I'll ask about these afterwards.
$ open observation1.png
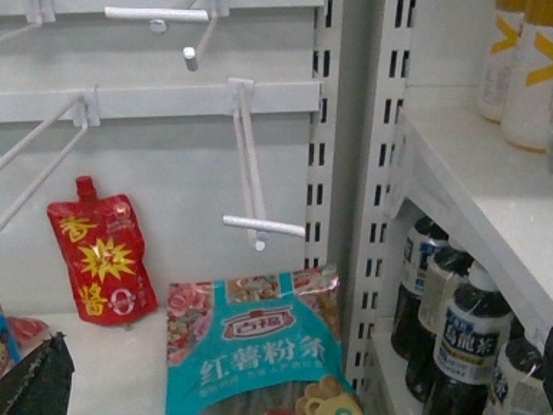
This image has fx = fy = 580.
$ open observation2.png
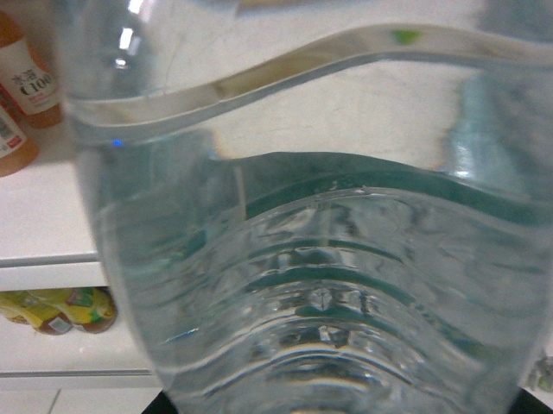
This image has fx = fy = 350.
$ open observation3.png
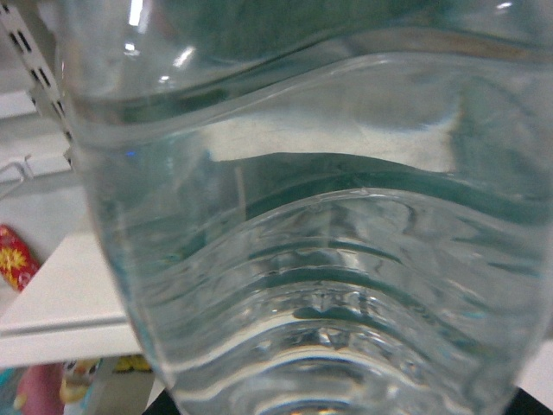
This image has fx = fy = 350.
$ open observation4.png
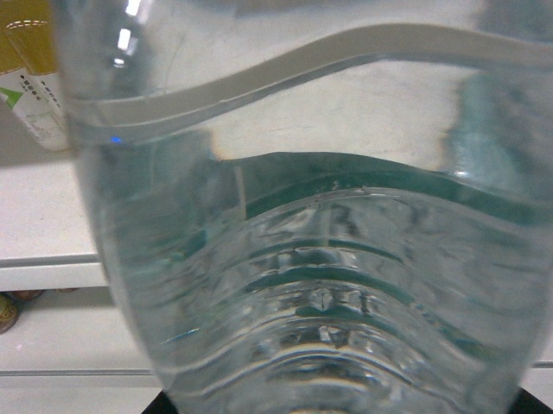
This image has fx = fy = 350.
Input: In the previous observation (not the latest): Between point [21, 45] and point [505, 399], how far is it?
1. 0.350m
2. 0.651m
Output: 2. 0.651m
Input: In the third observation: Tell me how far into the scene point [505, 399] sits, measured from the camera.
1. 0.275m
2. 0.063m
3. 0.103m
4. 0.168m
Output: 2. 0.063m
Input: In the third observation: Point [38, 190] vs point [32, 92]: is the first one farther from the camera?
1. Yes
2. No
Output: 1. Yes
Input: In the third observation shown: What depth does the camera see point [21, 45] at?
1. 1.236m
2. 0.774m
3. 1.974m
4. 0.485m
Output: 4. 0.485m
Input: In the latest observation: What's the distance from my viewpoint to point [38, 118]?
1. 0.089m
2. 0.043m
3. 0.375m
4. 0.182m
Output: 3. 0.375m
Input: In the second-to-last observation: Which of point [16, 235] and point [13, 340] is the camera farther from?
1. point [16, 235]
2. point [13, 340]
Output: 1. point [16, 235]
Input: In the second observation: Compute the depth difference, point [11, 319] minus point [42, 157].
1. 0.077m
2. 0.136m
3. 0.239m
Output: 2. 0.136m
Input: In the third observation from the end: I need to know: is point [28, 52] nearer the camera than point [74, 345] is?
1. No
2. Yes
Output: 2. Yes
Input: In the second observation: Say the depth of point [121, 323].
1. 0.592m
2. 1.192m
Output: 1. 0.592m
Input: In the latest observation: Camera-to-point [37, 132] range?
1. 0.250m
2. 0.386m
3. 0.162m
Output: 2. 0.386m
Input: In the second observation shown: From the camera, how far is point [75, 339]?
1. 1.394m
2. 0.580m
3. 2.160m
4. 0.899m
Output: 2. 0.580m
